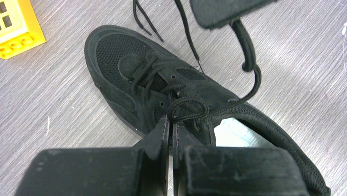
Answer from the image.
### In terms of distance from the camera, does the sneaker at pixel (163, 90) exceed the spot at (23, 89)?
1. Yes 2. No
2.

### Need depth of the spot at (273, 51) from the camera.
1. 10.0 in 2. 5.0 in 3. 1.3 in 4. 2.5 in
1.

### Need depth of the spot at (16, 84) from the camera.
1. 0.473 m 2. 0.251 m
2.

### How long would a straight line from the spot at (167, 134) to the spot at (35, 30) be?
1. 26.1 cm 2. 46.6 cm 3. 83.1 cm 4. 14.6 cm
1.

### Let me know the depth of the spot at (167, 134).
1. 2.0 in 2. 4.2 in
2.

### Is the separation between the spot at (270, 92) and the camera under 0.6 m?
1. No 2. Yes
2.

